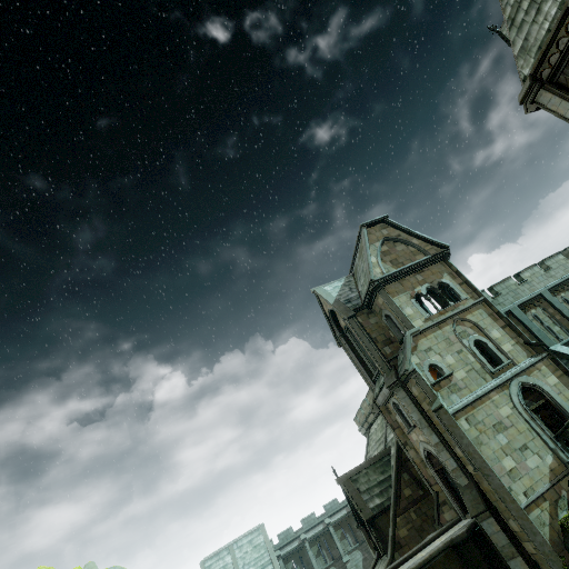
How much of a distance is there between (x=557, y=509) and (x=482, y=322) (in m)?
9.65

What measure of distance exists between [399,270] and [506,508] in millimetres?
13644

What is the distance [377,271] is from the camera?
76.6 ft

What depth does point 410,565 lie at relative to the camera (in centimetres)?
1796

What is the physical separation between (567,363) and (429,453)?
412 inches

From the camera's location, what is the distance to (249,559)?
144 ft

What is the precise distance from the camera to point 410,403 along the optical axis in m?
20.5

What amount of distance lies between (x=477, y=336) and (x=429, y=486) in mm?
9538

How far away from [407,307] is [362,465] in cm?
1377

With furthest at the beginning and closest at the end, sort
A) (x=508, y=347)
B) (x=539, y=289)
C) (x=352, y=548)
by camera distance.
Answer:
1. (x=352, y=548)
2. (x=539, y=289)
3. (x=508, y=347)

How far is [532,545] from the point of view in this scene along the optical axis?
1595 cm

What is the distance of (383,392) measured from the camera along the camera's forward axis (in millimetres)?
22887

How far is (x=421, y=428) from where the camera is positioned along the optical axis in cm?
1986

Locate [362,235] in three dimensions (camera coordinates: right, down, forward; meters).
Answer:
(5.68, -3.56, 25.26)

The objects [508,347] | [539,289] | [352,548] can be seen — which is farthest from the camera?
[352,548]

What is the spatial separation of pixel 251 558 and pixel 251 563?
632 mm

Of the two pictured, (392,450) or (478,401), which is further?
(392,450)

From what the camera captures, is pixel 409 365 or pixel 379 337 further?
pixel 379 337

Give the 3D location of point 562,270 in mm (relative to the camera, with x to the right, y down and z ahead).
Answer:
(21614, -1088, 26801)

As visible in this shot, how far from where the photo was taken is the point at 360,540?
46973 mm

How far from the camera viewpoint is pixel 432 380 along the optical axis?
19.2 m

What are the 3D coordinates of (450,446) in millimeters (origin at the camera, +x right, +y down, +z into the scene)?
(9130, 8827, 19256)
